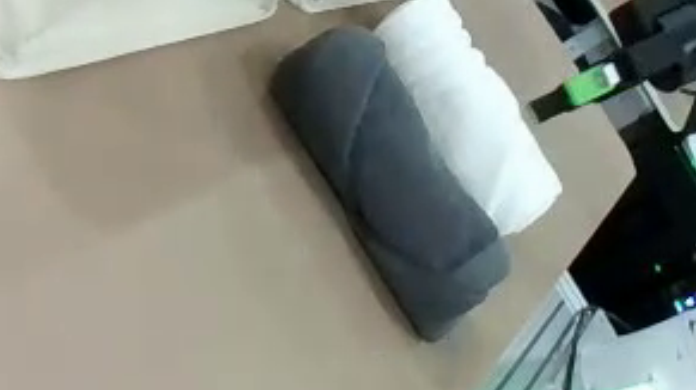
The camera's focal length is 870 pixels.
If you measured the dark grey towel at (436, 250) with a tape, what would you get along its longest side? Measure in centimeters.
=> roughly 20.6 centimetres
